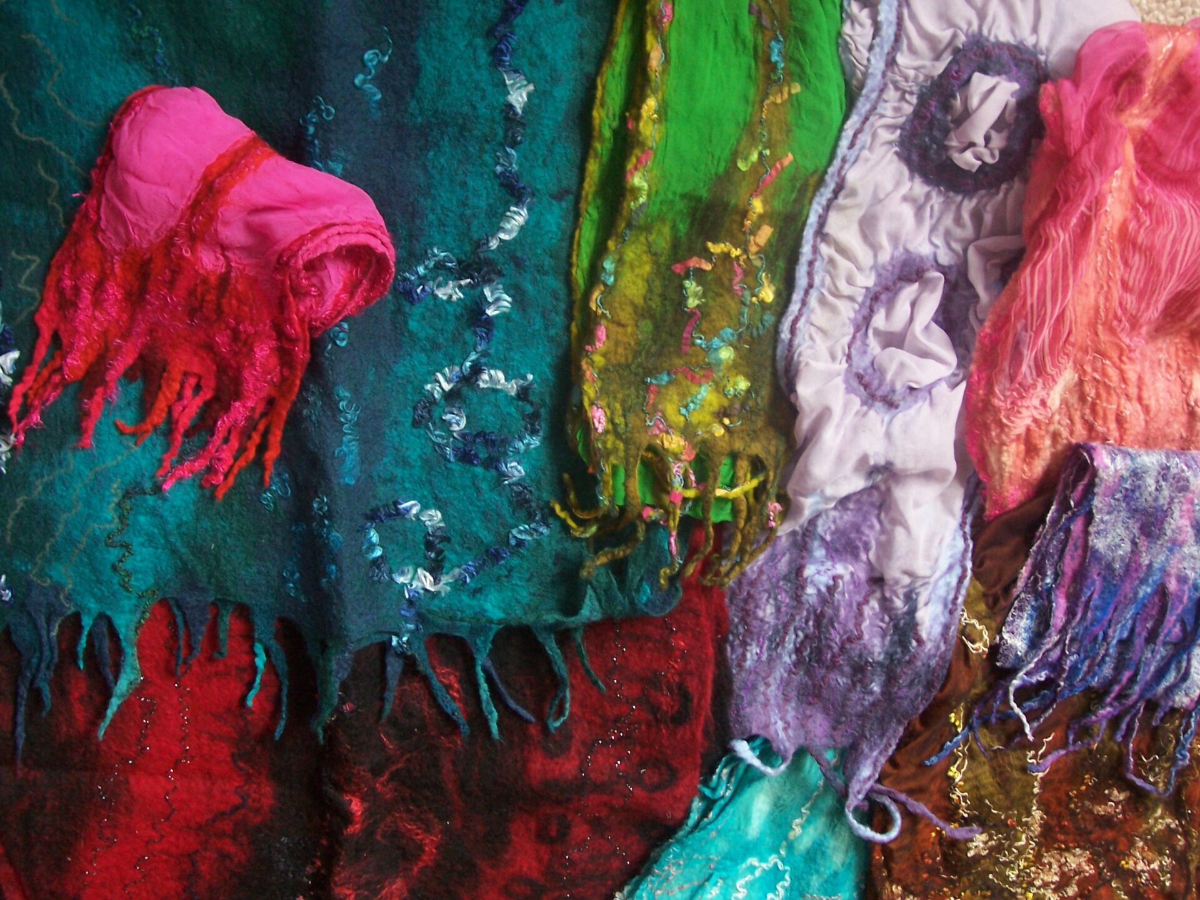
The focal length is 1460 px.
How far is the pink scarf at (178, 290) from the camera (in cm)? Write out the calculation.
Endpoints: (171, 87), (15, 446)
True span ≈ 35.3 cm
Span in pixels = √((171 - 15)² + (446 - 87)²) = 391 px
Depth = focal length · true span / span in pixels = 1460 · 35.3 / 391 = 131.8 cm
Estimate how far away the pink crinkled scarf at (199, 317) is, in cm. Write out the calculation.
Endpoints: (171, 86), (16, 444)
True span ≈ 35.2 cm
Span in pixels = √((171 - 16)² + (444 - 86)²) = 390 px
Depth = focal length · true span / span in pixels = 1460 · 35.2 / 390 = 131.8 cm
